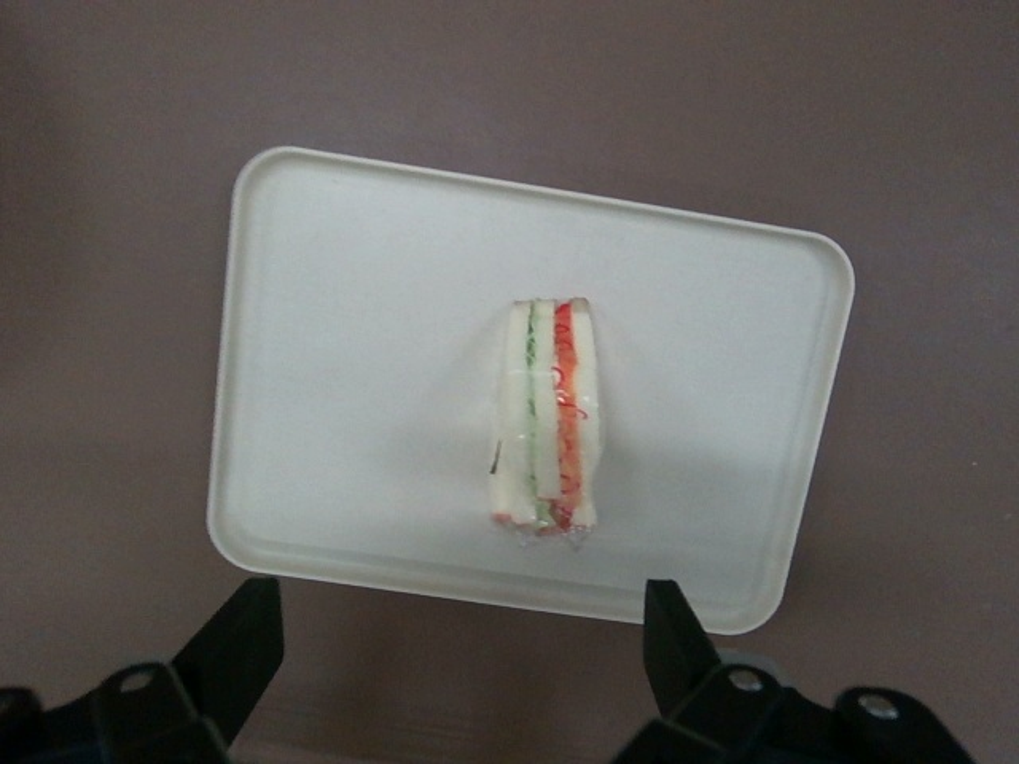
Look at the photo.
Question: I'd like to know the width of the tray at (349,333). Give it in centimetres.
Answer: Around 26.9 centimetres, I'd say.

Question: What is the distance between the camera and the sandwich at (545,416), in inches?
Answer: 13.0 inches or so.

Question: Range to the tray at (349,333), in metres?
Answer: Estimated at 0.383 metres.

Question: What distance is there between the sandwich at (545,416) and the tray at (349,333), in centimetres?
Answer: Just about 13.9 centimetres.

